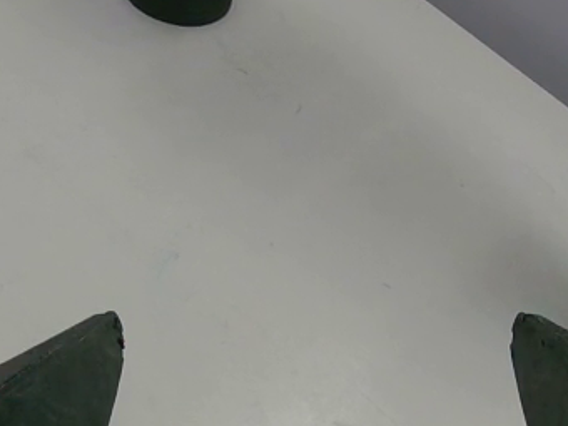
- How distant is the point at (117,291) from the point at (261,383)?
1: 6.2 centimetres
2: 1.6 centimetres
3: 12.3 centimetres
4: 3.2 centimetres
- 3: 12.3 centimetres
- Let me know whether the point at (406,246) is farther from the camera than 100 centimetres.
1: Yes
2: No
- 2: No
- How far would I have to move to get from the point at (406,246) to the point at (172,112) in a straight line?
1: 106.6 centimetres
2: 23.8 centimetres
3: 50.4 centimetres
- 2: 23.8 centimetres
